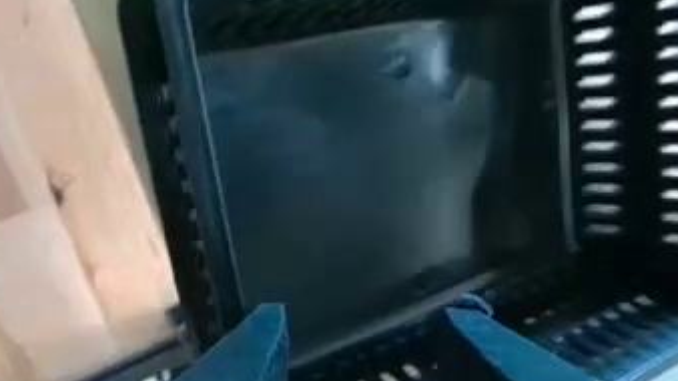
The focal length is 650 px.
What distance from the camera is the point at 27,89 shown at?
0.293 meters

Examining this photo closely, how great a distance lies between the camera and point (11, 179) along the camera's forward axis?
0.968 feet

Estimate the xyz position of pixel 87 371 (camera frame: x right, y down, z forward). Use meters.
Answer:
(-0.128, 0.093, 0.321)

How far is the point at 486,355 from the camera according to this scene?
0.084 m

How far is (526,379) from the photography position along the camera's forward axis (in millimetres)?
77

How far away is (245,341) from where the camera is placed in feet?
0.283

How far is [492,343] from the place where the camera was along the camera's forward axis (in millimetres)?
88

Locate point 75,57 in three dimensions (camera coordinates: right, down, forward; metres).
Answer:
(-0.124, -0.062, 0.301)

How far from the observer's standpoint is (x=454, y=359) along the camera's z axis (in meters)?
0.096

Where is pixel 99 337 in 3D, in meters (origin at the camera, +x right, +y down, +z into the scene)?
(-0.122, 0.075, 0.322)

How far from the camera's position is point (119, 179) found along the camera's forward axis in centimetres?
31.7

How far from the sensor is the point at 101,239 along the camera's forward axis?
0.317 meters
